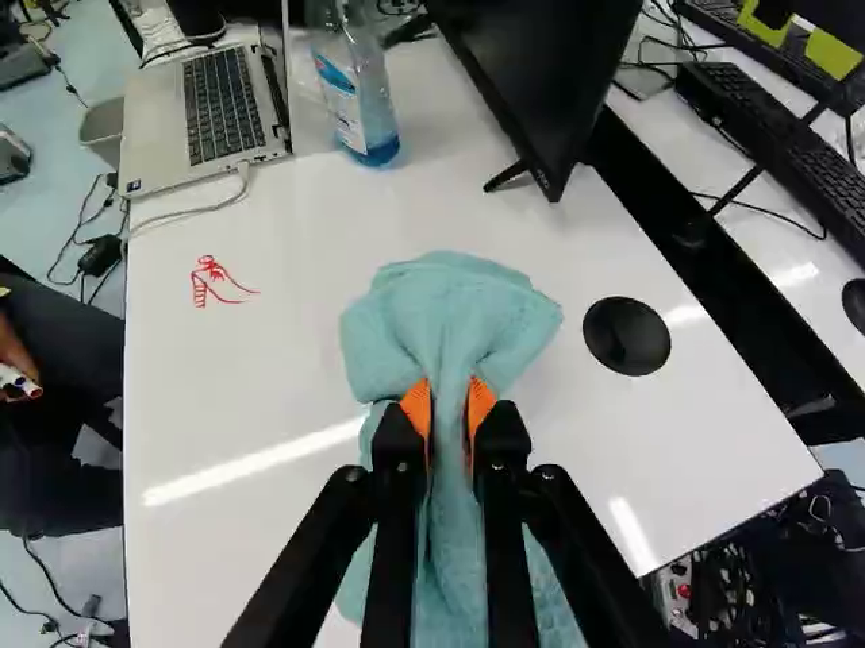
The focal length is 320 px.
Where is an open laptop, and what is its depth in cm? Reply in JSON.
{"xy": [203, 115], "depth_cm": 46.4}
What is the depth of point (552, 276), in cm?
36.9
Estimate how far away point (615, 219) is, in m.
0.40
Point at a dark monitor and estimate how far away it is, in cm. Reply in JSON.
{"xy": [533, 66], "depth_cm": 31.4}
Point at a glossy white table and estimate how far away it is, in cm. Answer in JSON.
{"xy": [272, 390], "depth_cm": 31.8}
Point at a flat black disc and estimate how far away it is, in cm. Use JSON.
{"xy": [627, 336], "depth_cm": 33.6}
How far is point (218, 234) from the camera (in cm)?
39.6
